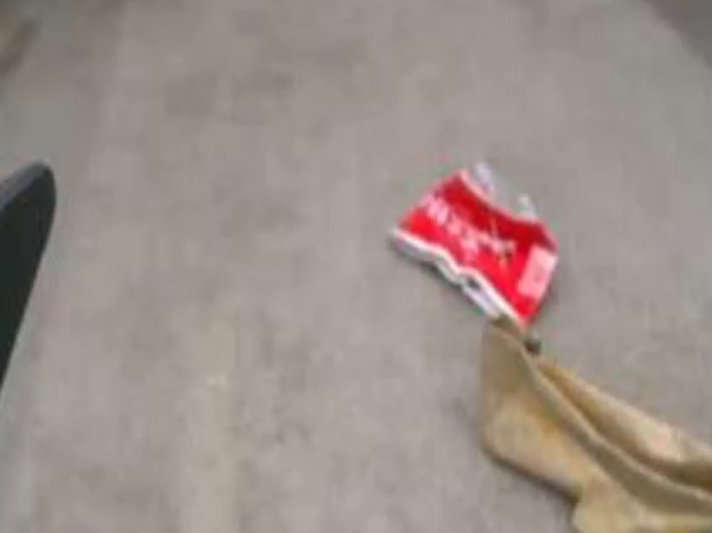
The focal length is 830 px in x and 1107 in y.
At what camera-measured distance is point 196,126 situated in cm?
101.9

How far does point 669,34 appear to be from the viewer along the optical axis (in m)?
1.11

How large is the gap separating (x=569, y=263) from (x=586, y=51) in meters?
0.40

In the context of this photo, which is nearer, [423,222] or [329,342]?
[329,342]

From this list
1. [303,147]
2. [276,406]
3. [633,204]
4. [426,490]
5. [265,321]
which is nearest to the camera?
[426,490]

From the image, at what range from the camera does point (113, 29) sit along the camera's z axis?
4.156ft

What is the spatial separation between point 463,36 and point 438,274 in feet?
1.53

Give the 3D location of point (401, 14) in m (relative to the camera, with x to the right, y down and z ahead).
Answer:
(0.069, -0.286, 1.229)

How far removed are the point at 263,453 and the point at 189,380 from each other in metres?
0.10

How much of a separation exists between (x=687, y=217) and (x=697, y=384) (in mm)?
198

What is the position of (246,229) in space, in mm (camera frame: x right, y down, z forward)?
(-113, -30, 853)

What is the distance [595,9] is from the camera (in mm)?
1197

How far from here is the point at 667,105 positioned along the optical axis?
978 mm

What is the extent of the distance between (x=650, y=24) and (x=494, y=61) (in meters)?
0.24

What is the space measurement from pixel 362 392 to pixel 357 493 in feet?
0.28

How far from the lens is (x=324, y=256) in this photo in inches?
31.88

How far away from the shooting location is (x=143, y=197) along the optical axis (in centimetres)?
91.0

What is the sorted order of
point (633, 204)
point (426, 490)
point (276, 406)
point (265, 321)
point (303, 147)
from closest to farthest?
point (426, 490) < point (276, 406) < point (265, 321) < point (633, 204) < point (303, 147)

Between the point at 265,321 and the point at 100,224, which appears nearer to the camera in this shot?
the point at 265,321

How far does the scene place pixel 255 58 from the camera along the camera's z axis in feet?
3.80

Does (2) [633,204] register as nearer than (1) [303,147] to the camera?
Yes

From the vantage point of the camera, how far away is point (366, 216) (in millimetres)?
859

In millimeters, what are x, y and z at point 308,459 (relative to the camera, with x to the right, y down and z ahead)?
(-36, 108, 628)
